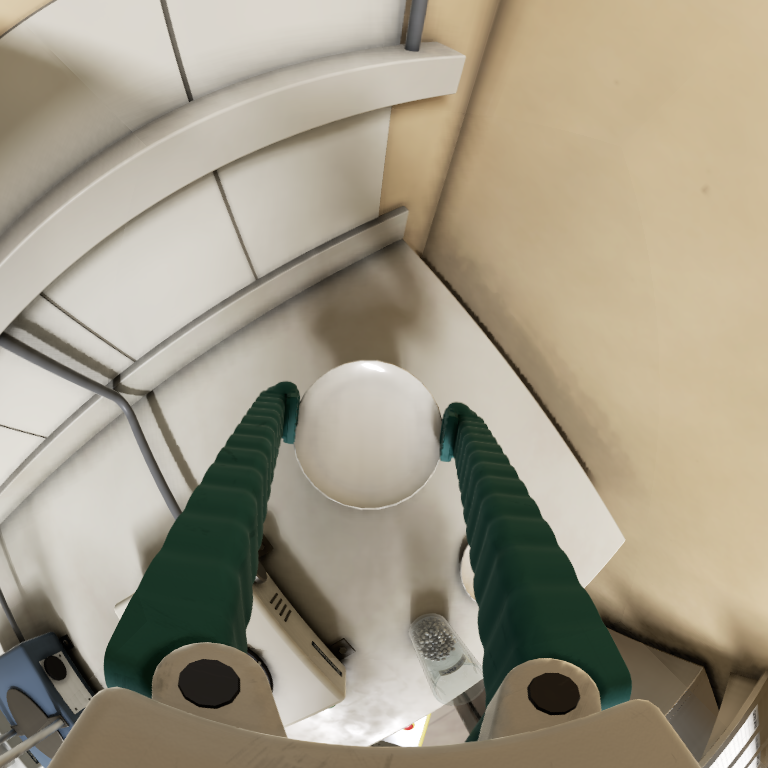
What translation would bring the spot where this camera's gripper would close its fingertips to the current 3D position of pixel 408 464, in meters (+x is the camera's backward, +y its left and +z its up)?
(-0.001, -0.033, -0.039)

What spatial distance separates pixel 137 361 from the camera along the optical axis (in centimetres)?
38.7

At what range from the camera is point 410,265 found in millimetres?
541

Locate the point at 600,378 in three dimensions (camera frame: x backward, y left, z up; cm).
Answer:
(-45.3, -32.1, 0.8)

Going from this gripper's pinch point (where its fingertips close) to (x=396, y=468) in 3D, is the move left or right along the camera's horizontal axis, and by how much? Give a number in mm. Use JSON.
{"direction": "right", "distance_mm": 23}

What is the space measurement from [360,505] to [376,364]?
0.410ft

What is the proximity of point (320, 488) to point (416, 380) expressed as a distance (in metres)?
0.127

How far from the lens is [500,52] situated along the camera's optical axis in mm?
254

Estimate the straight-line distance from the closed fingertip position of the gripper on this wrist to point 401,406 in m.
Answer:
0.033

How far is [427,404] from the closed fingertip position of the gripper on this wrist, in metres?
0.054

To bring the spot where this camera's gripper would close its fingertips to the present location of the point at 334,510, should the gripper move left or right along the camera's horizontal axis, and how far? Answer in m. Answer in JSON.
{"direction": "left", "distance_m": 0.052}

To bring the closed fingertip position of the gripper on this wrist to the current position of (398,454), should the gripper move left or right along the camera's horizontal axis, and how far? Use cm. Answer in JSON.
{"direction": "right", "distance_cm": 2.5}

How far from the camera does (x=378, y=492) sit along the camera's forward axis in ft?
0.956

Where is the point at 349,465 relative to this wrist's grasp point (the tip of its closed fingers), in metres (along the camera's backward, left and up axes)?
(0.004, 0.018, -0.039)

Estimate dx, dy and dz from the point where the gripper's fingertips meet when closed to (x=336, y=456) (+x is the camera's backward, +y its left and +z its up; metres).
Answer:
(0.003, 0.029, -0.032)

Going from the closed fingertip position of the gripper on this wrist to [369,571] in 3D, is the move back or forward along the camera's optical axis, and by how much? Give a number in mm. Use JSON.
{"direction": "forward", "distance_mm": 108}

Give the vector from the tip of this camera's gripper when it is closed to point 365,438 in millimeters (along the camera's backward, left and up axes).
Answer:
(-4, 4, -17)

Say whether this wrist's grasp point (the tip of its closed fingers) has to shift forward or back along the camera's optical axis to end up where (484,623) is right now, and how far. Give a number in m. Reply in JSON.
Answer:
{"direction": "back", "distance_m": 0.217}

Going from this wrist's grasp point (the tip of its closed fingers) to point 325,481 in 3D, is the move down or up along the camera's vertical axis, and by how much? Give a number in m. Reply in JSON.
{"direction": "down", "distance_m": 0.052}

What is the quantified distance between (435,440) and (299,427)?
4.70 inches
